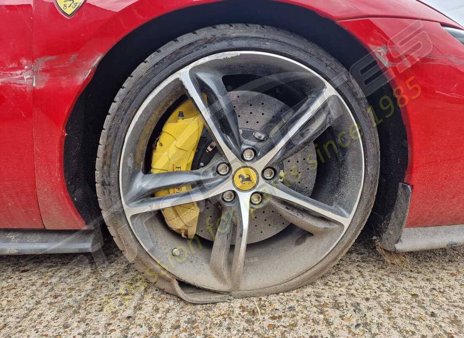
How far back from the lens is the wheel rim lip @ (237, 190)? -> About 87.1 cm.
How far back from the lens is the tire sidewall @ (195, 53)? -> About 82.1 cm.
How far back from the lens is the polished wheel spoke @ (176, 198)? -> About 86.6 cm.
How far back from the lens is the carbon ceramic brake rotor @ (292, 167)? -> About 98.2 cm.
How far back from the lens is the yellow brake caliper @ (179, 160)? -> About 90.1 cm.
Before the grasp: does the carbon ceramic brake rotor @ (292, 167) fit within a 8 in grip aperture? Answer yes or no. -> no
